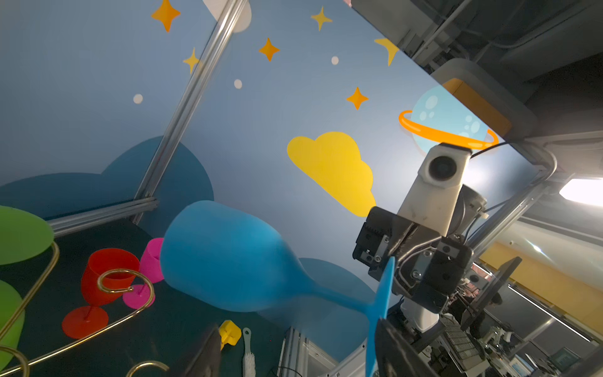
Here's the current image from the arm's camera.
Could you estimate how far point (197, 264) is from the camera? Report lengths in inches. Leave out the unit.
6.1
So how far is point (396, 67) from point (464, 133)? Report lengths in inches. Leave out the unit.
10.9
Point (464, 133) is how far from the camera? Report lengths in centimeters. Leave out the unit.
64.2
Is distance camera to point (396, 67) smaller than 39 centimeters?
No
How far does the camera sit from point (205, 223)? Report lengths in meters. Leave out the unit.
0.165
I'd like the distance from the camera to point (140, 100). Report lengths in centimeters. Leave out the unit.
54.0
